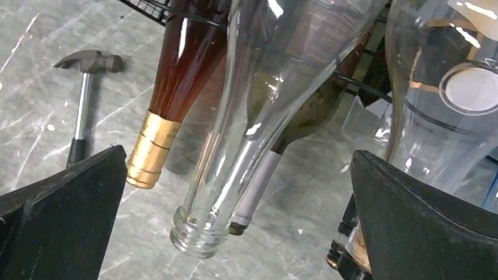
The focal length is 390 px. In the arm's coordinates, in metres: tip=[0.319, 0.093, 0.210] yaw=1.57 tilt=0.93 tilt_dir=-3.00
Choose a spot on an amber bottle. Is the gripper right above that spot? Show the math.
Amber bottle: at (178, 65)
Going straight down, the gripper lands at: (261, 148)
Gap right in the picture: about -0.081 m
Gap up in the picture: about 0.060 m
Picture right, in the arm's axes = (cos(yaw), sin(yaw)) = (cos(1.57), sin(1.57)) = (0.001, 1.000)
Picture up, in the arm's axes = (-sin(yaw), cos(yaw)) = (-1.000, 0.001)
Move = gap right * picture right + gap up * picture up = -0.081 * (0.001, 1.000) + 0.060 * (-1.000, 0.001) = (-0.060, -0.081) m
Goal = tip + move = (0.319, 0.093) + (-0.060, -0.081) = (0.259, 0.012) m
Distance to move = sqrt((-0.060)^2 + (-0.081)^2) = 0.101 m
Lined up (within 0.02 m)? 0.101 >= 0.02, so no
